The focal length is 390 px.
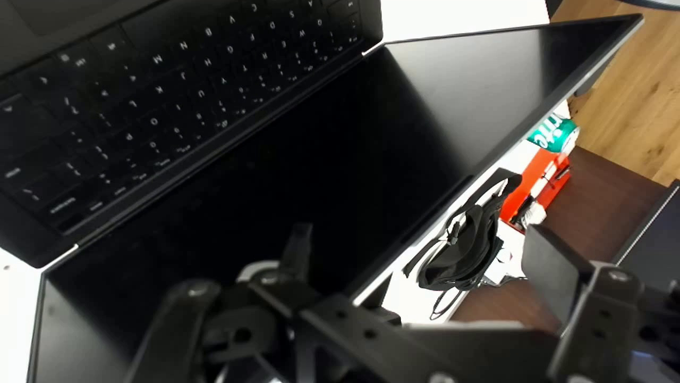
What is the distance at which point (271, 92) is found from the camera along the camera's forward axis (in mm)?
323

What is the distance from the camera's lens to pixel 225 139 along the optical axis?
1.034 ft

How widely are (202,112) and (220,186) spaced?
5.8 centimetres

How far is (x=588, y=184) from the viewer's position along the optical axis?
4.190ft

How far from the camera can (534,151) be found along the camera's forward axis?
0.99 metres

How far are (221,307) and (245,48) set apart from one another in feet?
0.75

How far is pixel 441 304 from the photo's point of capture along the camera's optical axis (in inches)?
52.09

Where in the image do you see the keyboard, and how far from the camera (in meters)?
(175, 101), 0.271 meters

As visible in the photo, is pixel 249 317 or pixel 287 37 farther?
pixel 287 37

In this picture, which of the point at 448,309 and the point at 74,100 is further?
the point at 448,309

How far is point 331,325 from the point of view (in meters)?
0.09

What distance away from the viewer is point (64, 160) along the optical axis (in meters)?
0.24

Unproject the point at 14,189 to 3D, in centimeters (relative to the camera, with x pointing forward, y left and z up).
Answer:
(23.2, 19.5, 0.2)

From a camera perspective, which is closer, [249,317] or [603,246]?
[249,317]

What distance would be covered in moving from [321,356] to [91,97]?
0.732 feet

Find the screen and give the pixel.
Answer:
(340, 165)

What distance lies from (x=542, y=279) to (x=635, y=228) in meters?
1.33

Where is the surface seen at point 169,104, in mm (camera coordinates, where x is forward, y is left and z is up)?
(270, 119, 61)

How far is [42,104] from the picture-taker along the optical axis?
221 millimetres
